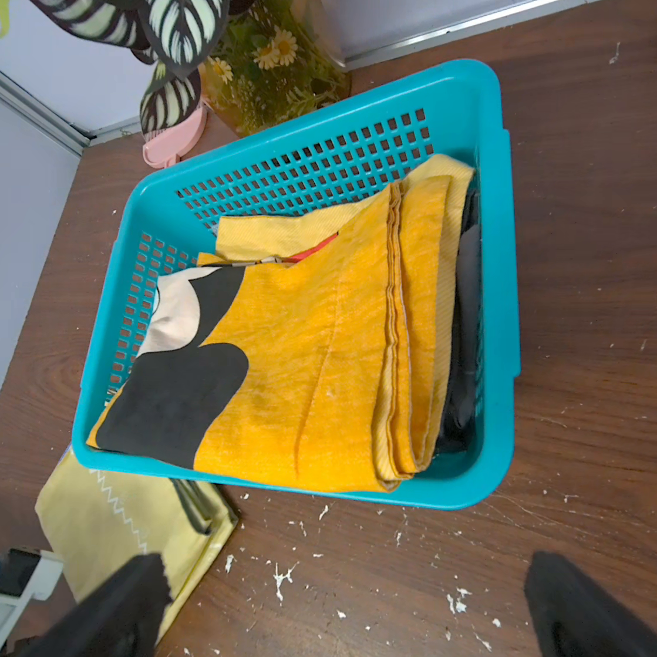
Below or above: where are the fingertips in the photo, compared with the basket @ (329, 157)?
below
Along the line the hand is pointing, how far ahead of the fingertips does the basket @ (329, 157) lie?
11.5 in
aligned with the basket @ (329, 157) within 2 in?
no
